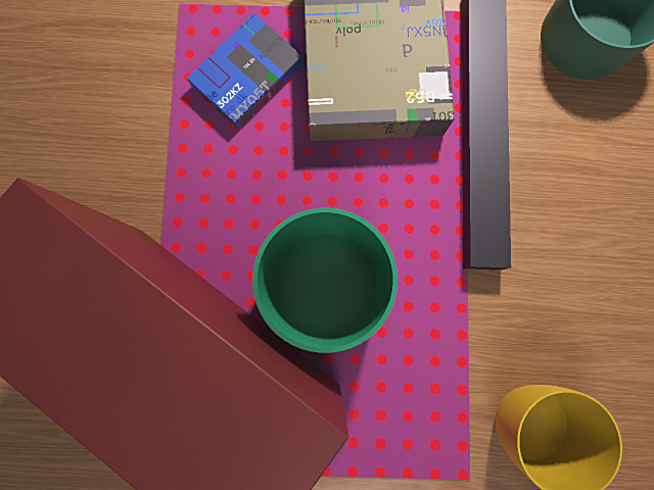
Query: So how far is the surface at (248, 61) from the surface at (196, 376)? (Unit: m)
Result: 0.295
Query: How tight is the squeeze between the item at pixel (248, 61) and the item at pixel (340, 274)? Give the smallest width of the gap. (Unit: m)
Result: 0.114
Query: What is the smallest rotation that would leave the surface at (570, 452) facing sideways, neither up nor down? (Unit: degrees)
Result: 10
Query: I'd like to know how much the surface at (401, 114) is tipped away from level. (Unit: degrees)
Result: 0
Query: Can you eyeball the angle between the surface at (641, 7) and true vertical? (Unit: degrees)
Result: 3
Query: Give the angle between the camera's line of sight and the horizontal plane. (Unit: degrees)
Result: 82
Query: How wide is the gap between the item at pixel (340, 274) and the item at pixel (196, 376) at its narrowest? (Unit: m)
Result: 0.010
